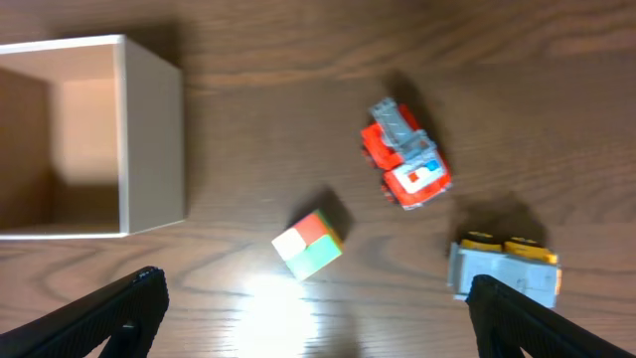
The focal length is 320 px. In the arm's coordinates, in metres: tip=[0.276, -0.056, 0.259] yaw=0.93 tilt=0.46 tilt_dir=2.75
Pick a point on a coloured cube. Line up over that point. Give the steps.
Coloured cube: at (308, 245)
Spot straight below the gripper: (345, 213)
Error right in the picture ~ -0.035 m
Error up in the picture ~ -0.027 m
Picture right, in the arm's axes = (cos(yaw), sin(yaw)) = (cos(0.93), sin(0.93)) = (0.598, 0.802)
Picture up, in the arm's axes = (-sin(yaw), cos(yaw)) = (-0.802, 0.598)
Move = error right * picture right + error up * picture up = -0.035 * (0.598, 0.802) + (-0.027) * (-0.802, 0.598) = (0.001, -0.044) m
Goal = tip + move = (0.276, -0.056) + (0.001, -0.044) = (0.277, -0.100) m
Length of the move = sqrt(0.001**2 + (-0.044)**2) = 0.044 m
Lined up before moving (within 0.02 m)? 0.044 >= 0.02, so no
